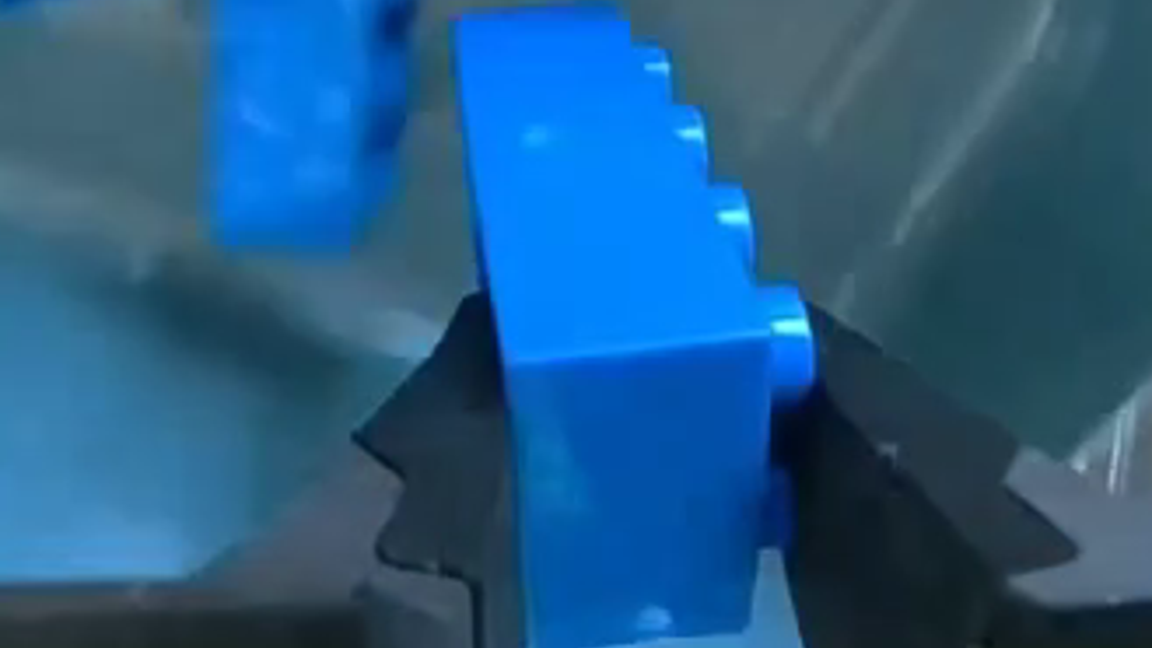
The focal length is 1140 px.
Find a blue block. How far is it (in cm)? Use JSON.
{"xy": [618, 359], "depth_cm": 7.8}
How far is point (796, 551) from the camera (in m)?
0.081
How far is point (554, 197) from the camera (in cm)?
9.4
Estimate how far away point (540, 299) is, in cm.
8.3
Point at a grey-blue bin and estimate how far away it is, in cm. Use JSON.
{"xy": [1080, 75], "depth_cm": 18.1}
